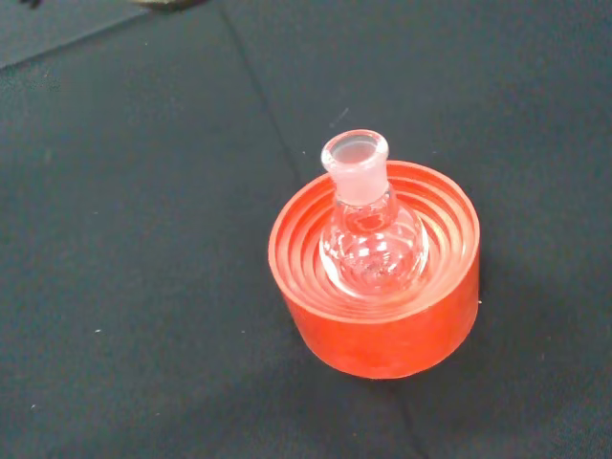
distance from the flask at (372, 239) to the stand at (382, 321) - 4 cm.
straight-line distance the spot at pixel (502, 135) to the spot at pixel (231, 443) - 23 cm.
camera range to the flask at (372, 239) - 25 cm.
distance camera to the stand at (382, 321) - 23 cm.
